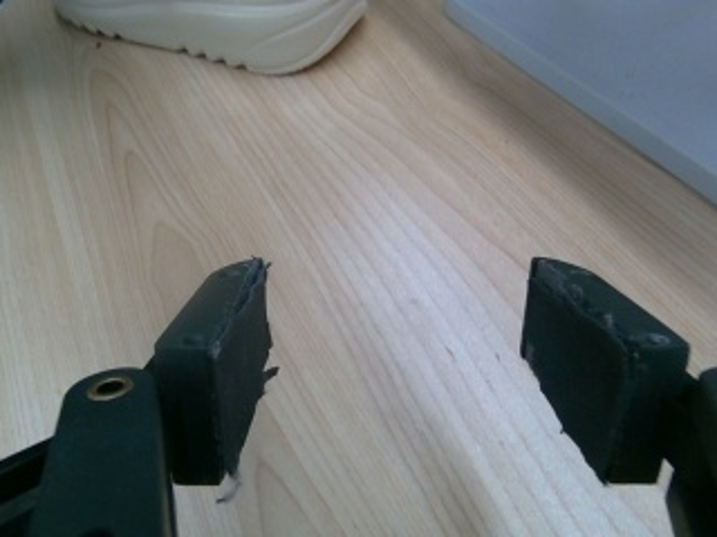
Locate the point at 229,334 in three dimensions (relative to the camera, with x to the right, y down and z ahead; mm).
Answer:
(-20, 10, 77)

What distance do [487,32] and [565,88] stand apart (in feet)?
0.194

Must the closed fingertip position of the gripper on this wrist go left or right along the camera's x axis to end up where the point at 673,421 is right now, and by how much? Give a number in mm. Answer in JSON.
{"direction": "right", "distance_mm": 37}

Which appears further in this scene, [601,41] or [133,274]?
[601,41]

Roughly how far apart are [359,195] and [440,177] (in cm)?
3.9

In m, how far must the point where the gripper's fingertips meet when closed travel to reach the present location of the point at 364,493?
0.087

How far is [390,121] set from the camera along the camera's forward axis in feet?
0.824

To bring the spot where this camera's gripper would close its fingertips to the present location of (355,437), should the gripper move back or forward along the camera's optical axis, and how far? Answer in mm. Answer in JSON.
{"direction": "forward", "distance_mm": 62}

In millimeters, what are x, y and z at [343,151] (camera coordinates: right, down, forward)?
(-7, -59, 245)

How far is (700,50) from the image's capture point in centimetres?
23.5

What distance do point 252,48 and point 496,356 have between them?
22.1cm

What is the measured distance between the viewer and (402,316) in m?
0.195

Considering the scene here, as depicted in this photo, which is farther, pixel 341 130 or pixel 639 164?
pixel 341 130

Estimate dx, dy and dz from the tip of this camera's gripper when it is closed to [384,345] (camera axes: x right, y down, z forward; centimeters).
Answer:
(0.1, 2.4, 7.8)

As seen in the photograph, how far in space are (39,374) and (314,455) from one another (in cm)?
12.5

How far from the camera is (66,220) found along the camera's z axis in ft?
0.812

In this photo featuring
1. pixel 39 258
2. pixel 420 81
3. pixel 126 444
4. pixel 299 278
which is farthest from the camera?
pixel 420 81

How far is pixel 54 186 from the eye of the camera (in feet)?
0.856

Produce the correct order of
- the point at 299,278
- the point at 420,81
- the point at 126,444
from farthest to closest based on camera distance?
1. the point at 420,81
2. the point at 299,278
3. the point at 126,444

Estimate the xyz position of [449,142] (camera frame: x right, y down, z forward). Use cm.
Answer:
(4.4, -6.2, 23.9)

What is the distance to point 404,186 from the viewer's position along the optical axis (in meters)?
0.228

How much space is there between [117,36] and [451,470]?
340mm

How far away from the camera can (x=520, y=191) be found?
0.716ft

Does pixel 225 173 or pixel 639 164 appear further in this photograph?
pixel 225 173

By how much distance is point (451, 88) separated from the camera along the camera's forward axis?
0.258m

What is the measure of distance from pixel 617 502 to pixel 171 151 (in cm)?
25.4

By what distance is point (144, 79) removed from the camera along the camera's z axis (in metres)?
0.299
